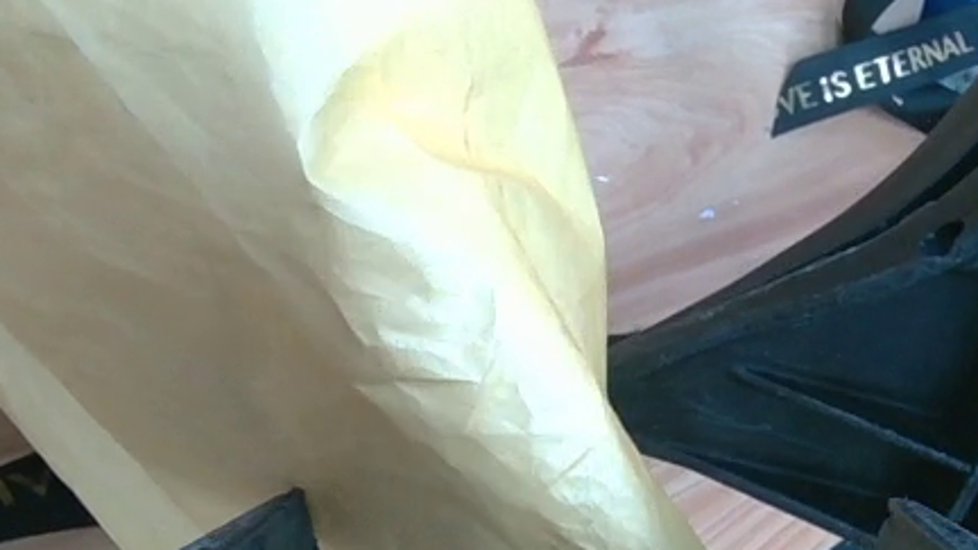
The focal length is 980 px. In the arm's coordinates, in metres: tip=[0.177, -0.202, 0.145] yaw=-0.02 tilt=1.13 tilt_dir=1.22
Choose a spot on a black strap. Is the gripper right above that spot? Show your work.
Black strap: at (16, 505)
Going straight down, the gripper lands at: (594, 517)
Offset right in the image ≈ -0.068 m
Offset up in the image ≈ 0.003 m
Image right, in the arm's axes = (cos(yaw), sin(yaw)) = (cos(-0.02), sin(-0.02)) = (1.000, -0.020)
Image up, in the arm's axes = (-sin(yaw), cos(yaw)) = (0.020, 1.000)
Move = offset right · image right + offset up · image up = -0.068 · (1.000, -0.020) + 0.003 · (0.020, 1.000) = (-0.068, 0.004) m
New position = tip + move = (0.177, -0.202) + (-0.068, 0.004) = (0.109, -0.198) m
Length of the move = √((-0.068)² + 0.004²) = 0.068 m
Lined up (within 0.02 m)? 0.068 ≥ 0.02, so no
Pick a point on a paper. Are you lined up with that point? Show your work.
Paper: at (150, 82)
Going straight down, the gripper lands at: (594, 517)
Offset right in the image ≈ -0.066 m
Offset up in the image ≈ 0.055 m
Image right, in the arm's axes = (cos(yaw), sin(yaw)) = (cos(-0.02), sin(-0.02)) = (1.000, -0.020)
Image up, in the arm's axes = (-sin(yaw), cos(yaw)) = (0.020, 1.000)
Move = offset right · image right + offset up · image up = -0.066 · (1.000, -0.020) + 0.055 · (0.020, 1.000) = (-0.065, 0.056) m
New position = tip + move = (0.177, -0.202) + (-0.065, 0.056) = (0.112, -0.146) m
Length of the move = √((-0.065)² + 0.056²) = 0.086 m
Lined up (within 0.02 m)? 0.086 ≥ 0.02, so no
